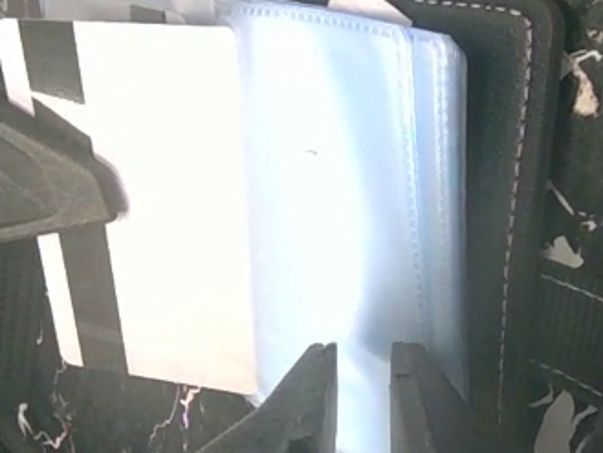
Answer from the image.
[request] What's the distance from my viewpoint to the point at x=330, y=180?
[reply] 149 millimetres
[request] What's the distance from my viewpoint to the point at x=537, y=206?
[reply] 126 millimetres
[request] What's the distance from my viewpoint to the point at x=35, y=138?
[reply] 176 millimetres
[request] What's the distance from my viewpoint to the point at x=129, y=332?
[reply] 203 millimetres
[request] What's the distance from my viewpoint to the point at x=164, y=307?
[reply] 194 millimetres
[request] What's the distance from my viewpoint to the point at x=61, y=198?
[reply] 181 millimetres
